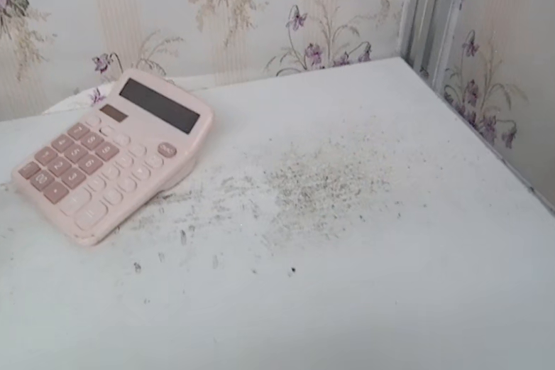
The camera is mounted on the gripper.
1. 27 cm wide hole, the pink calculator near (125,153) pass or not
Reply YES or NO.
YES
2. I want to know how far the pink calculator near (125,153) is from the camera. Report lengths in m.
0.389
